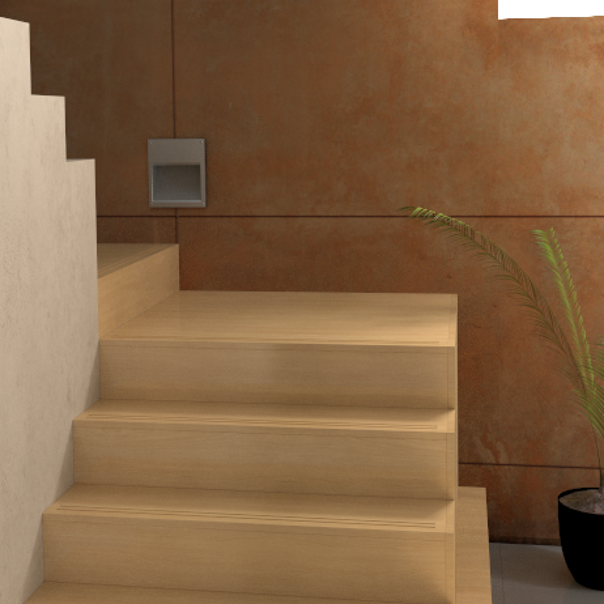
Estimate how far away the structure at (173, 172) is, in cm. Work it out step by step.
Endpoints: (176, 138), (176, 207)
Real span ≈ 26.5 cm
Span in the image = 207 - 138 = 69 px
Focal length ≈ 1160 px
Depth = focal length × real span / span in the image = 1160 × 26.5 / 69 = 445.5 cm
